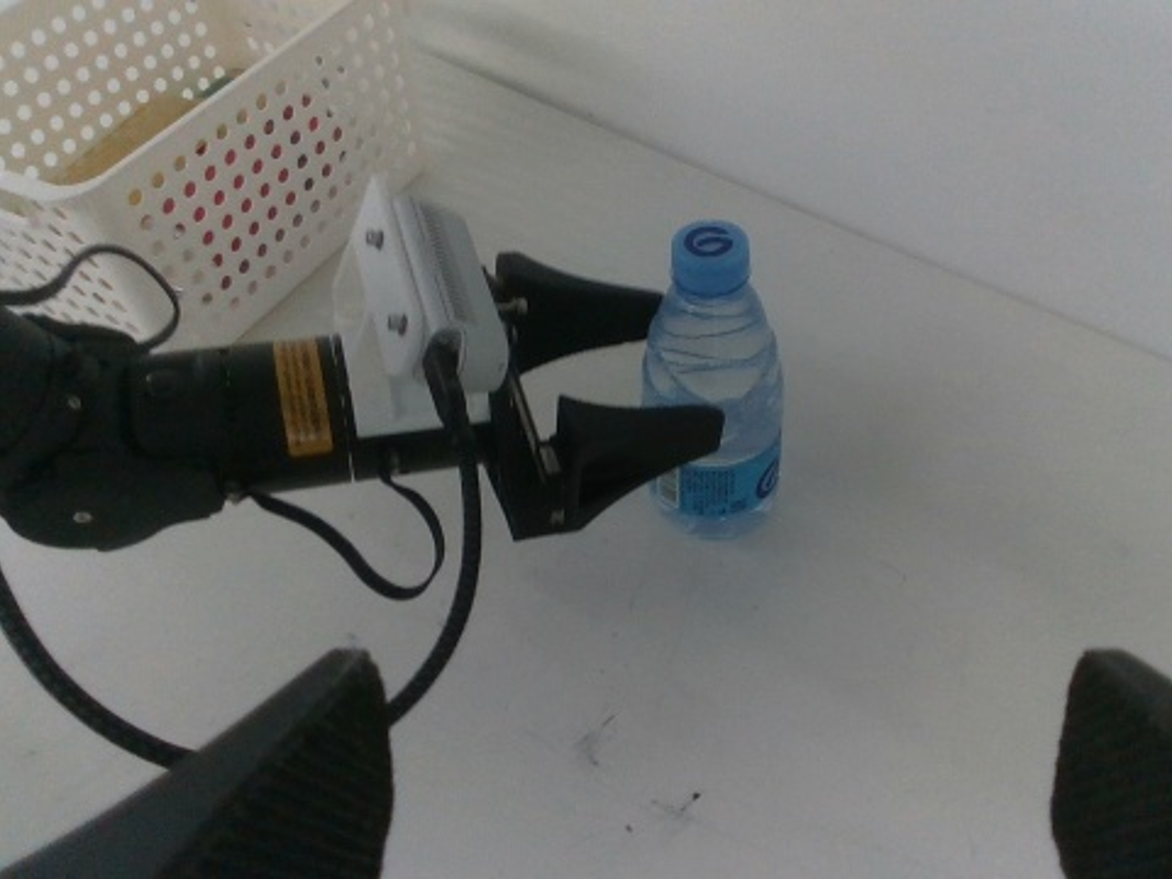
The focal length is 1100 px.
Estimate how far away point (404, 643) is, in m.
0.52
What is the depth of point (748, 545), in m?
0.56
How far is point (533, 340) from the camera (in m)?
0.47
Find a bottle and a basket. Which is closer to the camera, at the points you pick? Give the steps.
Bottle: at (709, 362), depth ≈ 45.4 cm
Basket: at (172, 130), depth ≈ 52.6 cm
Comparison: 45.4 < 52.6
Answer: bottle
